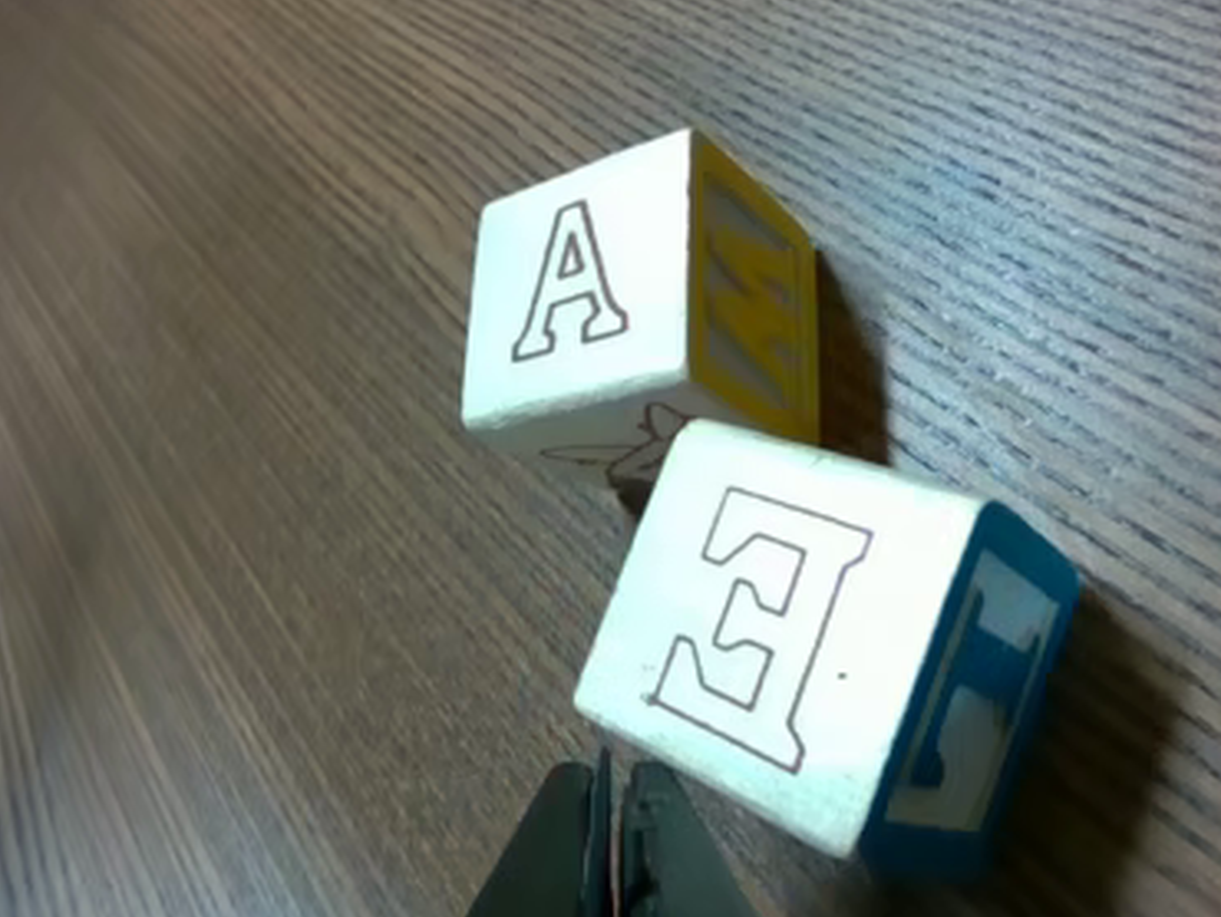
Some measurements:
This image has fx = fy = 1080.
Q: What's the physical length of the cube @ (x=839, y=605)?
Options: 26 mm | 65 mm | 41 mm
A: 41 mm
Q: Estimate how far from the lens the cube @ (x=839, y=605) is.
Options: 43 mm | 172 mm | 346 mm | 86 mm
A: 86 mm
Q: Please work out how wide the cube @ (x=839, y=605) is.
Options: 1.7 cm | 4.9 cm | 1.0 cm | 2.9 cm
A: 2.9 cm
